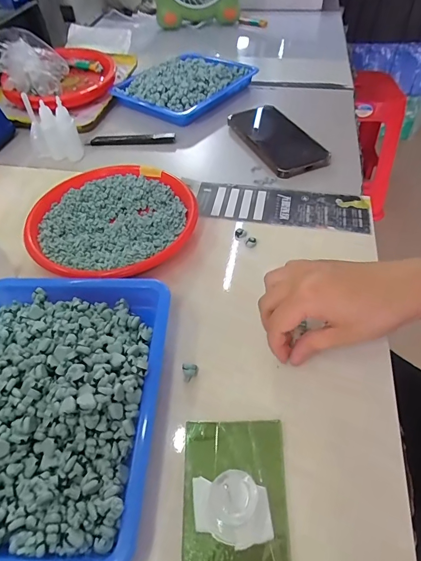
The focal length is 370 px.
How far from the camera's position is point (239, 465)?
0.25 metres

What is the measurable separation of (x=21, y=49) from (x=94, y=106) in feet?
0.41

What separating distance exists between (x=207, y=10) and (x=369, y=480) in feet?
3.41

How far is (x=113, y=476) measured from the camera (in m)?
0.24

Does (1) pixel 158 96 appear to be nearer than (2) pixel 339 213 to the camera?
No

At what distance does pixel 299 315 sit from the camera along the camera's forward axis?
0.876ft

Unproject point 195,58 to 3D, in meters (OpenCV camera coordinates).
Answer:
(-0.026, -0.401, 0.673)

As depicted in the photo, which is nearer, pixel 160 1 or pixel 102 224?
pixel 102 224

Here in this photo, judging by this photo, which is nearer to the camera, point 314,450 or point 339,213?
point 314,450

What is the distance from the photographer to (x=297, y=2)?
1.06 m

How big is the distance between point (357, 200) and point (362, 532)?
34.0cm

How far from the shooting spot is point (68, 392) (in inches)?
9.73

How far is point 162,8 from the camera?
88.8 cm

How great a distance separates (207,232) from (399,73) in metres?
2.12

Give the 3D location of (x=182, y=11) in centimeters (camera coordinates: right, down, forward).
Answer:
(-6.7, -64.9, 89.9)

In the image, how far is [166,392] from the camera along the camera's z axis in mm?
293

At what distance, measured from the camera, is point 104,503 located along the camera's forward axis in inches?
8.79

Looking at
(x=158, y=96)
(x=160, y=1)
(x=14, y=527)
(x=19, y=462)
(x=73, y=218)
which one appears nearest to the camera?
(x=14, y=527)

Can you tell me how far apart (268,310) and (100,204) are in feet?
0.81

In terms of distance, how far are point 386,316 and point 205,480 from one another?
6.51 inches

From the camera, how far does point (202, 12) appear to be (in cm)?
90.8

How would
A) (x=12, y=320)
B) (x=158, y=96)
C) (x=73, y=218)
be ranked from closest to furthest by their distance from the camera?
(x=12, y=320)
(x=73, y=218)
(x=158, y=96)

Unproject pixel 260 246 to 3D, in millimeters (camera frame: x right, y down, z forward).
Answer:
(54, -37, 402)
